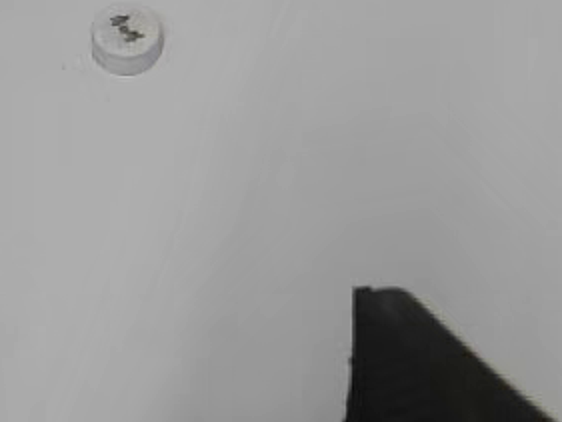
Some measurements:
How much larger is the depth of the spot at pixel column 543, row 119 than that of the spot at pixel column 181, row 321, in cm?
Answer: About 5.3 cm.
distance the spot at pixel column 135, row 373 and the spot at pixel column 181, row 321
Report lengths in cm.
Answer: About 2.5 cm.
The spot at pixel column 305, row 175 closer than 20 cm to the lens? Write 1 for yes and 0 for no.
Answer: 0
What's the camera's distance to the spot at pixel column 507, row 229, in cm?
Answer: About 38.1 cm.
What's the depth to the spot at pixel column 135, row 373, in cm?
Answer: About 34.2 cm.
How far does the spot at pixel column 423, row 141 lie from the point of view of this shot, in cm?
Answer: About 39.5 cm.
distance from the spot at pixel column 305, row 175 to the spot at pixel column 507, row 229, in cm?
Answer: About 7.8 cm.
